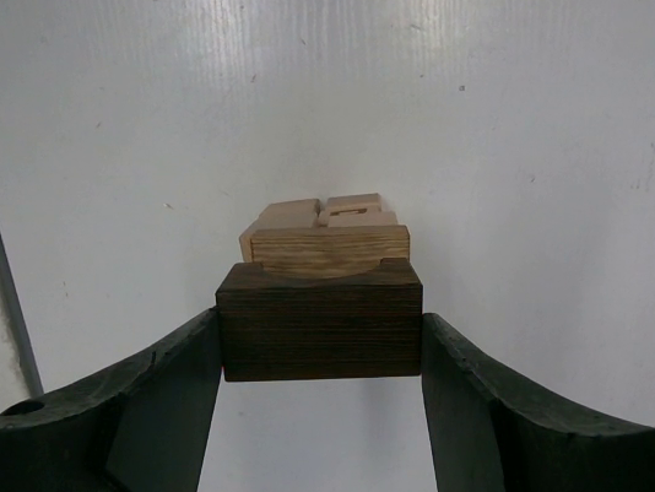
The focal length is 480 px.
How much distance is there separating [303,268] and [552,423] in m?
0.124

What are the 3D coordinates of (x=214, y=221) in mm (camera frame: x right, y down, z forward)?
(-67, -14, 288)

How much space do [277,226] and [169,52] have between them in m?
0.129

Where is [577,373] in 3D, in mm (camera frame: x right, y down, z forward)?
(159, 81, 299)

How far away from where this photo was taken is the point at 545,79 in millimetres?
253

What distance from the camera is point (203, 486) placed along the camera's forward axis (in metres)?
0.343

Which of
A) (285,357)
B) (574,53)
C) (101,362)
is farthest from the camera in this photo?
(101,362)

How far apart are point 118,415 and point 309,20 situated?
0.229m

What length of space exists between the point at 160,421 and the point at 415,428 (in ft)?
0.839

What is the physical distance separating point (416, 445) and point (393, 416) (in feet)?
0.093

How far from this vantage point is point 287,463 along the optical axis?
33.3 cm

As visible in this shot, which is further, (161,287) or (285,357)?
(161,287)

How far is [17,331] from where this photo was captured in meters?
0.317

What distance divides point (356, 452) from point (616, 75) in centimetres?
27.8

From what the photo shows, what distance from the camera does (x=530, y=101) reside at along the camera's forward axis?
257mm

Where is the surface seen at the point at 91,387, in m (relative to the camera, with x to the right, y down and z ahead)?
(-0.043, 0.026, 0.087)

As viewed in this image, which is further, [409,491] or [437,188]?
[409,491]

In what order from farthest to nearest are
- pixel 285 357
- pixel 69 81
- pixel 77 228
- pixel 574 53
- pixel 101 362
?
pixel 101 362 → pixel 77 228 → pixel 69 81 → pixel 574 53 → pixel 285 357

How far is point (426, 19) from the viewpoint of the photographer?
0.819 feet

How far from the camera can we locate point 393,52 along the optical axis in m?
0.255

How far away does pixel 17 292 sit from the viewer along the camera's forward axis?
309 millimetres

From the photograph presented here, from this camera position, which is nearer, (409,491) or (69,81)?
(69,81)

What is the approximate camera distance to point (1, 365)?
321 millimetres
